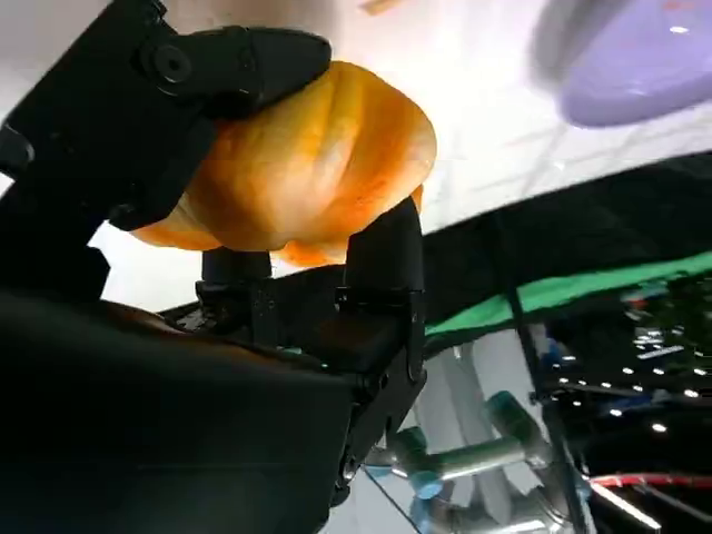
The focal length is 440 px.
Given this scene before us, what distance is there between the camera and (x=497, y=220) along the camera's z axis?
0.78 meters

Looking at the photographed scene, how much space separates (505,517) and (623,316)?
2.68m

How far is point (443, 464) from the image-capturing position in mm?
1128

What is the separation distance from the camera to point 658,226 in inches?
29.66

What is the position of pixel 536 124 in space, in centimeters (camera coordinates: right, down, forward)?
(13.3, -10.9, 31.9)

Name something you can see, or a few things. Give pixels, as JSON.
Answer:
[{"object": "bread", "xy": [302, 166]}]

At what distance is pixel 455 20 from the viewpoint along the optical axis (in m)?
0.19

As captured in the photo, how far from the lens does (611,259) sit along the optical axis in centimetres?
74.9

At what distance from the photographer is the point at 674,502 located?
3696 millimetres

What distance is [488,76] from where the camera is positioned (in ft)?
0.79

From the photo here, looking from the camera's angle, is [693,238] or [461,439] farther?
[461,439]

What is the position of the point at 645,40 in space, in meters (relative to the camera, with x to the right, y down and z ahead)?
(0.153, -0.122, 0.228)

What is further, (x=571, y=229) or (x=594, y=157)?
(x=571, y=229)

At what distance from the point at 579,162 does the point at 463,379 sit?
1.32 m

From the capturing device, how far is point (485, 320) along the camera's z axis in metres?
0.86

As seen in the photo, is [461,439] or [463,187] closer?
[463,187]

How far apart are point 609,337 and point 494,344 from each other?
2065mm

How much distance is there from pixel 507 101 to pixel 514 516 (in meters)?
1.12
